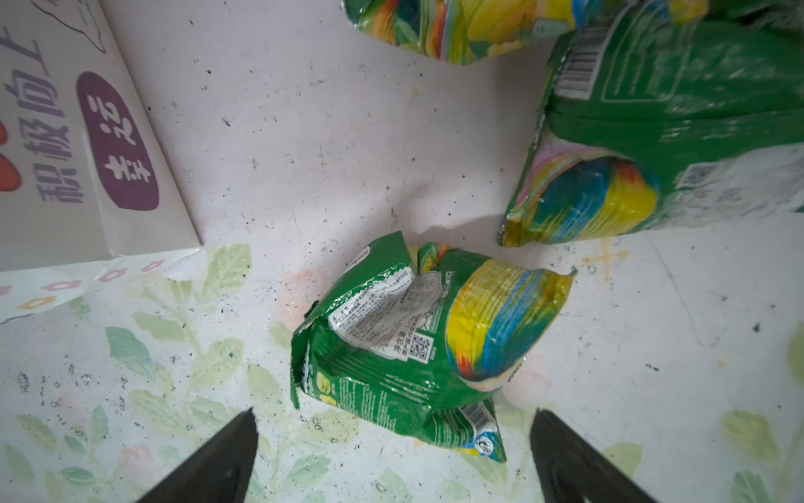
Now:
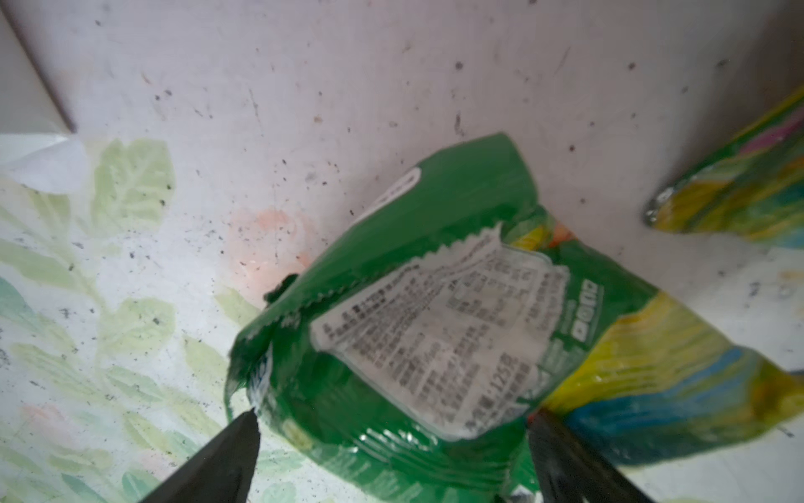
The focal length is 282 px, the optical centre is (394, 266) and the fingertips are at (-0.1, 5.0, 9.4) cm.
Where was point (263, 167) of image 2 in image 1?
[298, 248]
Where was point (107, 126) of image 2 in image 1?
[220, 240]
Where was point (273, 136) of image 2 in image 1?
[304, 232]
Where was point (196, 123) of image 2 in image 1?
[265, 232]
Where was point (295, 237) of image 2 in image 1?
[316, 283]
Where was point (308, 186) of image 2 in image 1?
[322, 254]
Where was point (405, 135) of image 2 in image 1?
[368, 221]
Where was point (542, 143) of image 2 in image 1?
[435, 214]
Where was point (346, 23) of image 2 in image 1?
[335, 179]
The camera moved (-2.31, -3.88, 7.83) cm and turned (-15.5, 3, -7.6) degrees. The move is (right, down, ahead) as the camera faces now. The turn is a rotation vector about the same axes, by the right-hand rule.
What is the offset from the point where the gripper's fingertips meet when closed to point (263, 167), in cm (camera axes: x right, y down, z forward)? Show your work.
Match in image 1: (298, 248)
Lens distortion: small
Corrected for the turn = (298, 248) rotated by (15.5, -3, 7.6) degrees = (283, 152)
Parallax in x = 283 - 263 = 20 px
Pixels from centre = 283 - 394 = -111 px
Depth = (focal length × move right - pixels from centre × move ahead) / parallax = (282 × (-2.31) - (-111) × 7.83) / 20 = (-651.42 - (-869.13)) / 20 = 217.71 / 20 = 10.9 cm
Right of the camera ≈ -5.1 cm
Down from the camera ≈ -3.6 cm
Offset = (right, down, depth) - fingertips = (-5.1, -3.6, 10.9) - (-0.1, 5.0, 9.4) = (-5.0, -8.6, 1.5) cm
Between the fingers? no
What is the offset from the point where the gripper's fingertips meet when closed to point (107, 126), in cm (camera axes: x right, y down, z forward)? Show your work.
Match in image 1: (220, 240)
Lens distortion: small
Corrected for the turn = (220, 240) rotated by (15.5, -3, 7.6) degrees = (195, 129)
Parallax in x = 195 - 107 = 88 px
Pixels from centre = 195 - 394 = -199 px
Depth = (focal length × move right - pixels from centre × move ahead) / parallax = (282 × (-2.31) - (-199) × 7.83) / 88 = (-651.42 - (-1558.17)) / 88 = 906.75 / 88 = 10.3 cm
Right of the camera ≈ -10.5 cm
Down from the camera ≈ -4.8 cm
Offset = (right, down, depth) - fingertips = (-10.5, -4.8, 10.3) - (-0.1, 5.0, 9.4) = (-10.4, -9.8, 0.9) cm
Between the fingers? no
